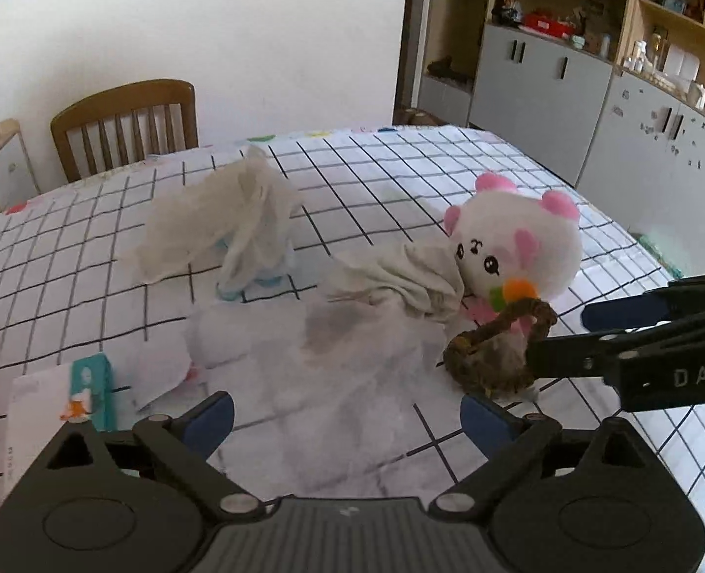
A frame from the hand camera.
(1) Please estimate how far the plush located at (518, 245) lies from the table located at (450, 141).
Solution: 36.0 cm
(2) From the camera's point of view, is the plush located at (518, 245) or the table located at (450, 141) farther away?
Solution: the table
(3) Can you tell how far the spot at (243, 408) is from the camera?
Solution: 19.8 cm
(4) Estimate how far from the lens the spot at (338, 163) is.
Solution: 43.0 cm
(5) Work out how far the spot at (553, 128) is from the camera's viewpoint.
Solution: 182.4 cm
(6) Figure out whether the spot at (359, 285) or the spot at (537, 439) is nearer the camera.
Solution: the spot at (537, 439)
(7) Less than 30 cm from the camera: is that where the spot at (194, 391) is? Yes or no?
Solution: yes
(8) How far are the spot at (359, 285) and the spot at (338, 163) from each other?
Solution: 24.4 cm
